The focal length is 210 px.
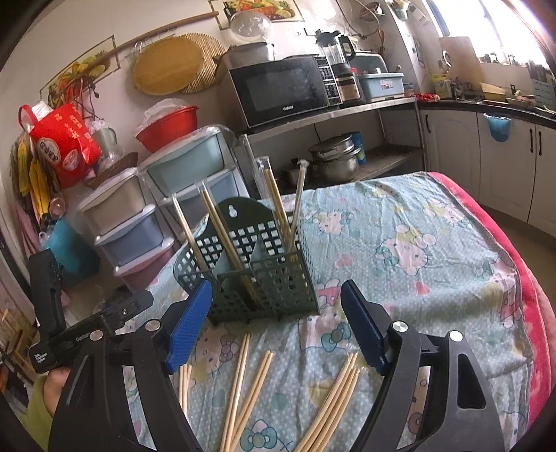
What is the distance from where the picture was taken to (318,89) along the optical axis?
777mm

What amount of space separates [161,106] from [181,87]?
0.742ft

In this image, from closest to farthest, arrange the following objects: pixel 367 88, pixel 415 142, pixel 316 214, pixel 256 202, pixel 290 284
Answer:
pixel 290 284 → pixel 256 202 → pixel 316 214 → pixel 367 88 → pixel 415 142

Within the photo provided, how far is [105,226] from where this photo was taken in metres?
0.677

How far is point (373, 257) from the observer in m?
0.318

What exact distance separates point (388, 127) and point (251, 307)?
1631 millimetres

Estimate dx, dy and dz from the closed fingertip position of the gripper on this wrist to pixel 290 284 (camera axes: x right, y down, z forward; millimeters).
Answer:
(16, 30, 120)

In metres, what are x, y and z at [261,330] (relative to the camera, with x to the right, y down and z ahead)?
(-0.020, 0.140, 0.271)

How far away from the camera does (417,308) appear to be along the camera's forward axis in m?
0.199

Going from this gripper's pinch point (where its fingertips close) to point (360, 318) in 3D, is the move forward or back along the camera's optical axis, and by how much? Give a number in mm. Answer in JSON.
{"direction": "back", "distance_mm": 41}

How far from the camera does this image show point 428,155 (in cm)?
112.5

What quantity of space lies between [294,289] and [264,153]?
3.367 feet

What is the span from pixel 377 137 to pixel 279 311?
158.4cm

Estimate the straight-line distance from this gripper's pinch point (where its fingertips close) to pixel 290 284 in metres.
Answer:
0.127

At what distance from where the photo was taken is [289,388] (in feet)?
0.609

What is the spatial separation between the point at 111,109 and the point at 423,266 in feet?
4.460

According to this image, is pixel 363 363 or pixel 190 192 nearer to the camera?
pixel 363 363

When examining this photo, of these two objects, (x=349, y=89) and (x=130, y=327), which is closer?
(x=130, y=327)

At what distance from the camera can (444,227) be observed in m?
0.303

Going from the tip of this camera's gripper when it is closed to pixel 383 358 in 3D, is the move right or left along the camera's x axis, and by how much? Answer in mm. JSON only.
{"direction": "right", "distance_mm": 39}

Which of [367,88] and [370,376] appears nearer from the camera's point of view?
[370,376]

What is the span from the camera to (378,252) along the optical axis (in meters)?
0.323

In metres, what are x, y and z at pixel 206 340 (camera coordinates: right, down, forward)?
(-0.106, 0.168, 0.279)

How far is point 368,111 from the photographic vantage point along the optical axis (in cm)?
130.4

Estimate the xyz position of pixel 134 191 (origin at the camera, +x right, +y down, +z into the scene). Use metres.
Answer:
(-0.555, -0.148, 0.694)

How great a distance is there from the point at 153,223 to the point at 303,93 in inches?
32.37

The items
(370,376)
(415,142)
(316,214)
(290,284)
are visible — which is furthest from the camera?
(415,142)
